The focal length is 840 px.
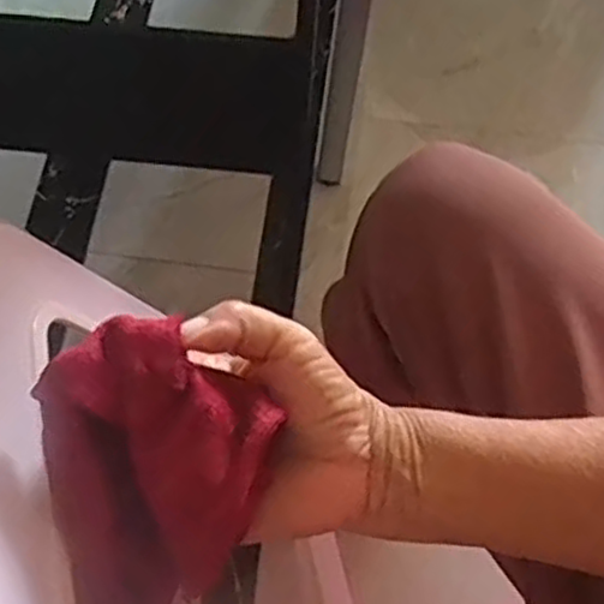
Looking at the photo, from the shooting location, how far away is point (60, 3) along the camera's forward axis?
1.21 metres

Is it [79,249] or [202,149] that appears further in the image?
[79,249]

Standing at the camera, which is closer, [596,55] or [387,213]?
[387,213]

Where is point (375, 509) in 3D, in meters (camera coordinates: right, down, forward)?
(0.030, 0.085, 0.342)

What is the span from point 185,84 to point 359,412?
42.6cm

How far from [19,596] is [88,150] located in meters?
0.53

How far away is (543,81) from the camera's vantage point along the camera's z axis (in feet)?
3.63

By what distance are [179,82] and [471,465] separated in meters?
0.46

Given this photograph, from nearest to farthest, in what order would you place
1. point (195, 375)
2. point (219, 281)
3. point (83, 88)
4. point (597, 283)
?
1. point (195, 375)
2. point (597, 283)
3. point (83, 88)
4. point (219, 281)

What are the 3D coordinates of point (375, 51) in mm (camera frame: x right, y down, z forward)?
(96, -332, 1137)

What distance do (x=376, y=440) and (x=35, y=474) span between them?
13.7 centimetres

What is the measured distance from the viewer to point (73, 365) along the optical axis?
0.31m

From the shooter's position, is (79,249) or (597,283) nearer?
(597,283)

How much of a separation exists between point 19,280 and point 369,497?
0.19 metres

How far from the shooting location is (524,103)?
112.3cm

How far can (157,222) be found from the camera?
3.165 feet

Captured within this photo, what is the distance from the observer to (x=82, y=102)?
0.71 metres

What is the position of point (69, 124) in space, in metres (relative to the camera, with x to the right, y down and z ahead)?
(-0.202, -0.153, 0.728)

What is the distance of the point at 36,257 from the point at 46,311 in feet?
0.14

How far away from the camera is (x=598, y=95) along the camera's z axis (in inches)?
42.78

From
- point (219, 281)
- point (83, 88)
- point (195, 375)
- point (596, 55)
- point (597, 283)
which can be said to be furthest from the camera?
point (596, 55)

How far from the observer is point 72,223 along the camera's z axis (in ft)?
3.21

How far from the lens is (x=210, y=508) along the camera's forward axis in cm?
31.3
